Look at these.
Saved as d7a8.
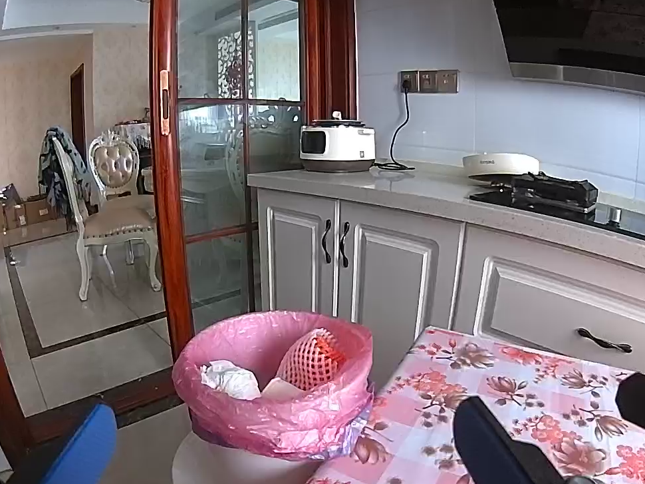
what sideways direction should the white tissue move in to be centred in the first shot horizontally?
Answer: Right.
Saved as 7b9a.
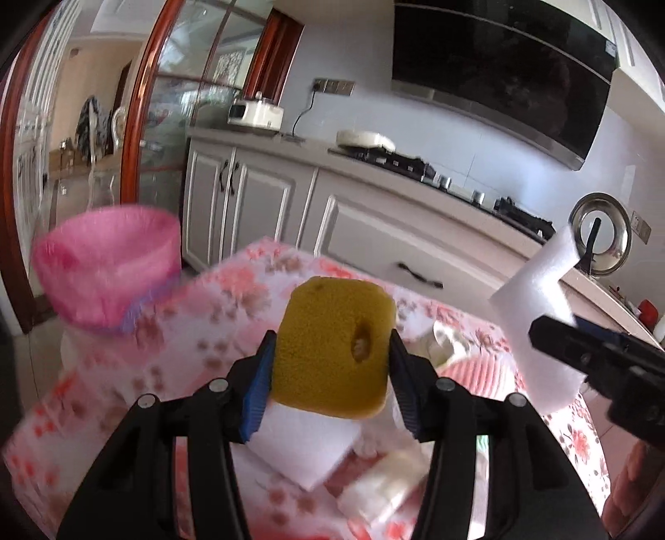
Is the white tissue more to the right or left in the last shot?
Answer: Right.
